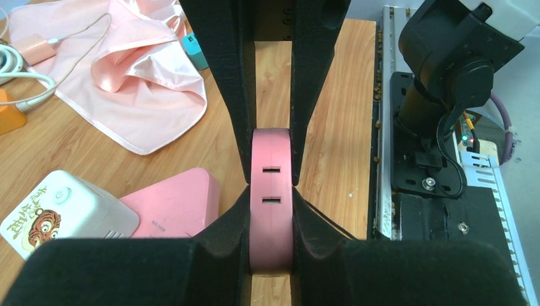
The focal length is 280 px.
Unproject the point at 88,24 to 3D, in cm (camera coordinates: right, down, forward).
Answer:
(-33.7, -23.6, 49.1)

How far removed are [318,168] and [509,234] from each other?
195mm

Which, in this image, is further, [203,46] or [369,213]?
[369,213]

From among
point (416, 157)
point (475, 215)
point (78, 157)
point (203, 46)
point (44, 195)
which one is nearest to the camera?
point (203, 46)

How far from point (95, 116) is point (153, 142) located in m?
0.10

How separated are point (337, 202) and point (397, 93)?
0.19 metres

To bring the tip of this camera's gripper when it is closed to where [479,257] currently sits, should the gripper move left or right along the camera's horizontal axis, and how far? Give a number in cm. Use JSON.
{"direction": "right", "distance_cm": 2.5}

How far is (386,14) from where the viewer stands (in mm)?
518

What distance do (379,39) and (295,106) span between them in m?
0.47

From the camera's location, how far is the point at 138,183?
0.31 metres

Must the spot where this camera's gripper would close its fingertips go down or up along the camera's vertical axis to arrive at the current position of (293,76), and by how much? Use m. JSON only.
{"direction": "up", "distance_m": 0.048}

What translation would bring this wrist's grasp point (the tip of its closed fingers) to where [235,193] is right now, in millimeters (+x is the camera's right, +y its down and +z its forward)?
(-42, 22, 149)

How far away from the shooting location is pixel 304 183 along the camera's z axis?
30.3 centimetres

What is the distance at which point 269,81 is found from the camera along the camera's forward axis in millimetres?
405

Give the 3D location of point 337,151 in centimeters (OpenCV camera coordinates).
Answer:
(7.4, -0.5, 32.8)

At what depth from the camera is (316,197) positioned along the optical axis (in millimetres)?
293

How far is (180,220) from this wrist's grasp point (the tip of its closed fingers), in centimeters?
12.4

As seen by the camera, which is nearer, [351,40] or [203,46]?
[203,46]

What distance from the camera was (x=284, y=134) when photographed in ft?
0.39

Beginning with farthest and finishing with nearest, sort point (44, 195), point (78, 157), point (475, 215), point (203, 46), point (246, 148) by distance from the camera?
point (78, 157), point (475, 215), point (44, 195), point (246, 148), point (203, 46)

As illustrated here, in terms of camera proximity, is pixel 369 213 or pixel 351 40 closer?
pixel 369 213

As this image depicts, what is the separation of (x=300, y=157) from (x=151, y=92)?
331mm

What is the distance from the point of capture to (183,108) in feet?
1.21

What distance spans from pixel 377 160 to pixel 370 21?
0.31 m

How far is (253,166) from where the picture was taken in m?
0.11

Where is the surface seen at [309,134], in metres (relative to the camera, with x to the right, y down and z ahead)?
(0.043, -0.027, 0.345)

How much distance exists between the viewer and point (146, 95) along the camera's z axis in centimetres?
38.0
